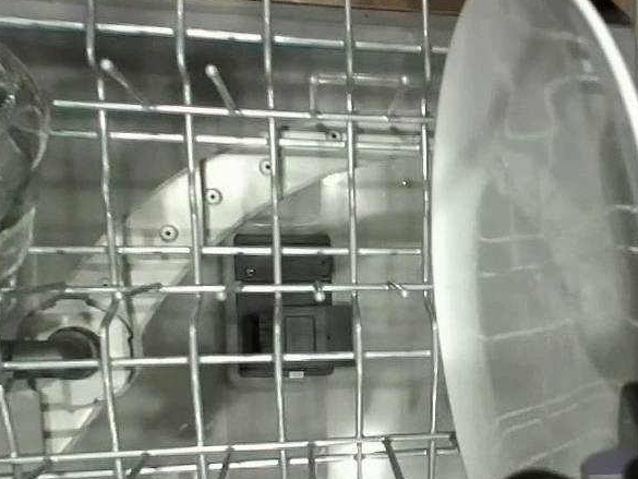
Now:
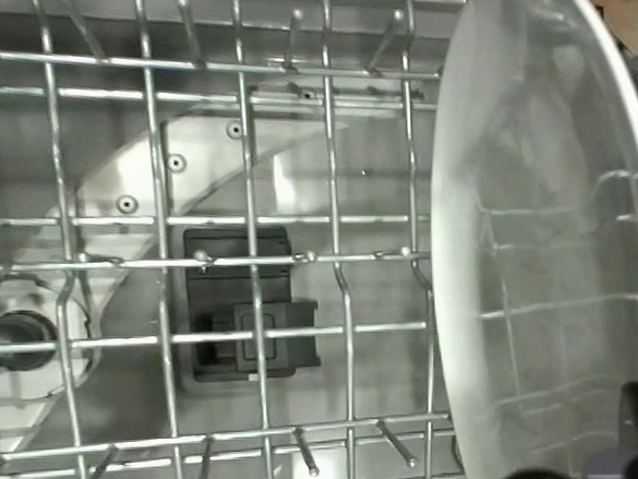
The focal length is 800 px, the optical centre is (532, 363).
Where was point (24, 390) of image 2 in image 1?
[74, 396]
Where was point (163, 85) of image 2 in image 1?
[201, 129]
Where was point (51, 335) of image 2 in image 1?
[97, 351]
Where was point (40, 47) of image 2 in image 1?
[95, 96]
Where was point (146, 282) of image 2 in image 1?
[185, 299]
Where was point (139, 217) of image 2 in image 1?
[177, 246]
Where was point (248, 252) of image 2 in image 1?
[273, 279]
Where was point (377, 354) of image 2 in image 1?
[388, 375]
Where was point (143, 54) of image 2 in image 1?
[185, 101]
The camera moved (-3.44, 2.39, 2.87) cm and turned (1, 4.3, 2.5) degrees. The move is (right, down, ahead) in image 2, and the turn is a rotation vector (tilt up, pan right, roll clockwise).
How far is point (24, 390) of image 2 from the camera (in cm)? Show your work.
Same point in image 1: (74, 396)
Lens distortion: small
Without the rotation = (74, 396) rotated by (-1, -4.3, -2.5) degrees = (-8, 434)
Disparity in y = 434 - 390 = 44 px
Pixels from centre = 434 - 363 = 71 px
Depth = (focal length · move down - pixels from centre · move ahead) / disparity = (800 · 2.39 - 71 · 2.87) / 44 = (1912 - 203.77) / 44 = 1708.23 / 44 = 38.8 cm
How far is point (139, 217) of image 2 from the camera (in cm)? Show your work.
Same point in image 1: (177, 246)
Lens distortion: small
Without the rotation = (177, 246) rotated by (-1, -4.3, -2.5) degrees = (99, 274)
Disparity in y = 274 - 217 = 57 px
Pixels from centre = 274 - 363 = -89 px
Depth = (focal length · move down - pixels from centre · move ahead) / disparity = (800 · 2.39 - (-89) · 2.87) / 57 = (1912 - (-255.43)) / 57 = 2167.43 / 57 = 38.0 cm
